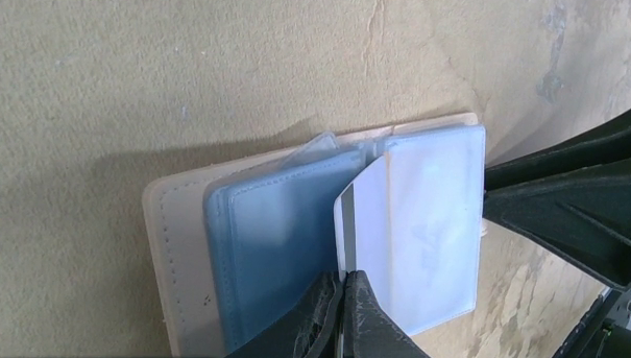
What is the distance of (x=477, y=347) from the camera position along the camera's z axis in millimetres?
266

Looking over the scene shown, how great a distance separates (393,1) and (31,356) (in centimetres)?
15.7

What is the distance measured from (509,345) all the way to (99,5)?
309 millimetres

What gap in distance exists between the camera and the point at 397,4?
169 mm

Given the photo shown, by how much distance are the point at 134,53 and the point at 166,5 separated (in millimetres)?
15

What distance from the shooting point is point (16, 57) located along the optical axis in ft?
0.341

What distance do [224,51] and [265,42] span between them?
0.014m

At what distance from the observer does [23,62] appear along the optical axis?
10.5 cm

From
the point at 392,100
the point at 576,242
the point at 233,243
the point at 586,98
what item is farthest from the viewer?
the point at 586,98

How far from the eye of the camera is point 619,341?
0.383 meters

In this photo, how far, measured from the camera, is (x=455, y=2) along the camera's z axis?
0.190m

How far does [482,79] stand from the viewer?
214 mm

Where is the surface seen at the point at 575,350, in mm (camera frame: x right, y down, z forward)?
(239, 157, 378)

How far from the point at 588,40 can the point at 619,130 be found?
11.8 centimetres

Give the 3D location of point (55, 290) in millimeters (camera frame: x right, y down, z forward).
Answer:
(-63, 28, 116)

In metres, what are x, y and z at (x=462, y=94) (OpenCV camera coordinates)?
(0.069, -0.039, 0.205)

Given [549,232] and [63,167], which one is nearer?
[63,167]

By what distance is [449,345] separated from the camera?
0.801 ft

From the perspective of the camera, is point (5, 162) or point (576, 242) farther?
point (576, 242)

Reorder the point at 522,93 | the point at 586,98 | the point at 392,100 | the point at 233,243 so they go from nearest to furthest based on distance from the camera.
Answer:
the point at 233,243
the point at 392,100
the point at 522,93
the point at 586,98

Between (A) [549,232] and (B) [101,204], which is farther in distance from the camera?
(A) [549,232]

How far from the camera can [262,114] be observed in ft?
0.467

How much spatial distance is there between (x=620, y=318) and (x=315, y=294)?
477 millimetres
